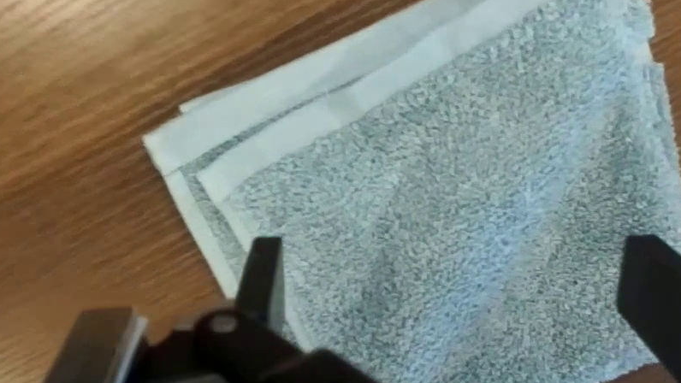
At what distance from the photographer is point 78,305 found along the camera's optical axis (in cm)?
25.3

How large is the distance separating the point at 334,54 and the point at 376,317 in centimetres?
10.5

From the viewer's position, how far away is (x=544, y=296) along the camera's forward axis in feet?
0.842

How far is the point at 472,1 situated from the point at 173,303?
0.542 ft

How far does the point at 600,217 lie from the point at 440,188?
0.067 m

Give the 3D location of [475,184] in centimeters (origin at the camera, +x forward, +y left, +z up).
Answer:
(24.3, -5.3, 0.3)

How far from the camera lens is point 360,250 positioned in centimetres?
24.8

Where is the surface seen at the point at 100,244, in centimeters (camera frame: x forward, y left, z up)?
(24.8, 9.4, -2.1)

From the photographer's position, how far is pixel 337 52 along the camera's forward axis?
23.1 cm

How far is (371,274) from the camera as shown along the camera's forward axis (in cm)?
25.1

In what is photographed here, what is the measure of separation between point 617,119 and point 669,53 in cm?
3.2

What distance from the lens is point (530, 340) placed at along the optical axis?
0.855 feet

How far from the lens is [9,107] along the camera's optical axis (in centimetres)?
23.5

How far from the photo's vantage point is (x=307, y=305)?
0.825ft

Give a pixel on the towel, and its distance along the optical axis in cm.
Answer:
(463, 164), 24.2 cm
